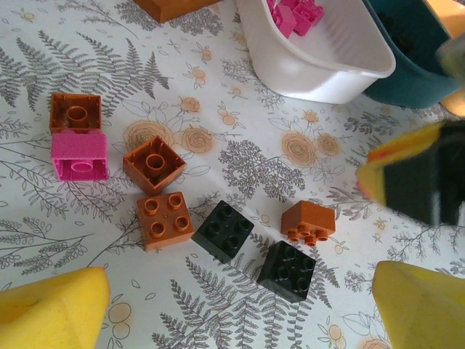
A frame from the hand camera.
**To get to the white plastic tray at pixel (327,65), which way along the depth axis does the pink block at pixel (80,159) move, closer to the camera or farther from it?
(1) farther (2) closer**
1

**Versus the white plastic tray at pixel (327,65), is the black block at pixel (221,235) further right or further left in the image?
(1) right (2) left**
2

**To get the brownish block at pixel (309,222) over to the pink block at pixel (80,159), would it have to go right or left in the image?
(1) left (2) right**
1

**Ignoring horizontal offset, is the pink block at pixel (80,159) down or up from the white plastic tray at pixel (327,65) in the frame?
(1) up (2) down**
2

